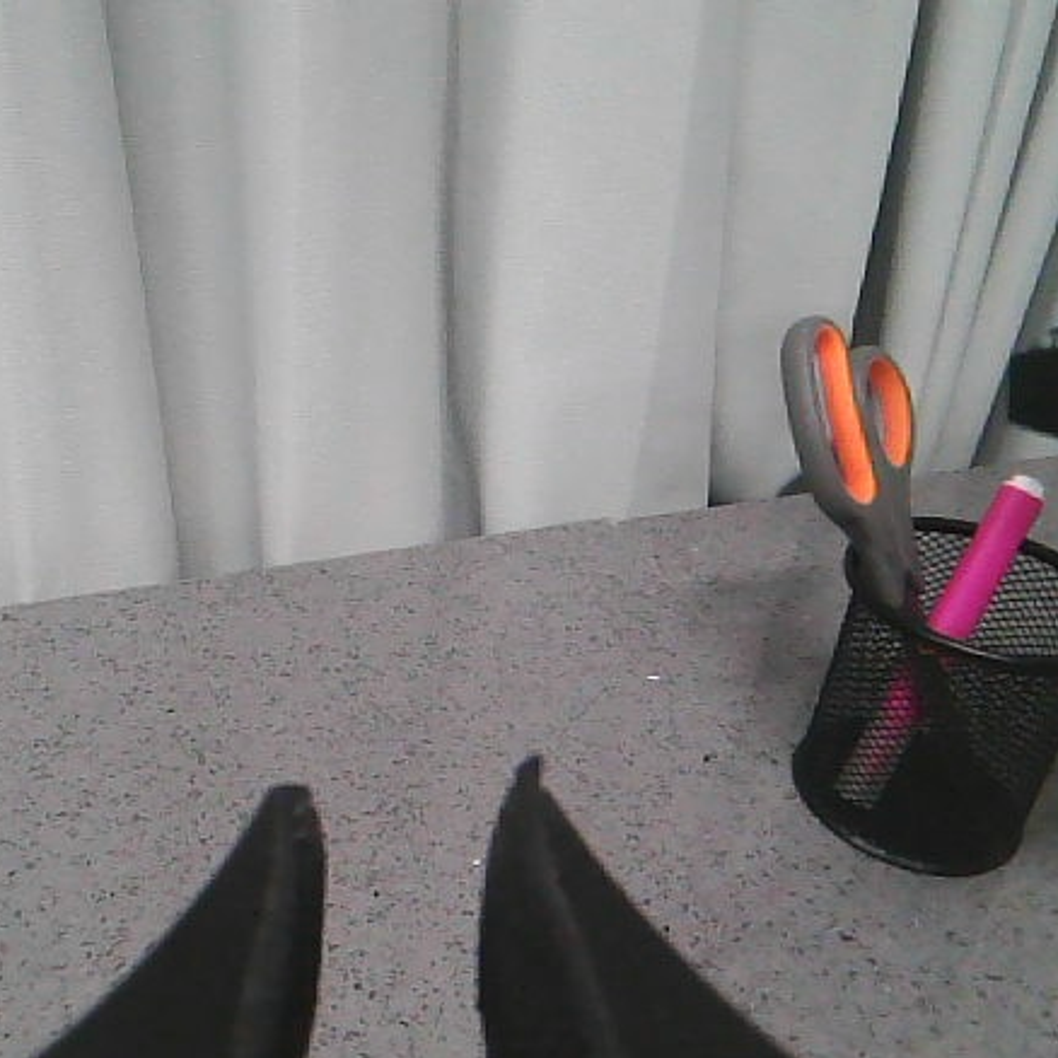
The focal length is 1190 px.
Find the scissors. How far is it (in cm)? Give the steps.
Position in the image: (846, 397)
Endpoints: (840, 330), (872, 591)
Apparent size = sqrt((872 - 840)**2 + (591 - 330)**2) = 263 px
Real size ~ 9.0 cm
Depth = focal length * real size / apparent size = 1190 * 9.0 / 263 = 40.7 cm
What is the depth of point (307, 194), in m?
0.47
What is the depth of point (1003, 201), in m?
0.63
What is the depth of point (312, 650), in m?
0.51
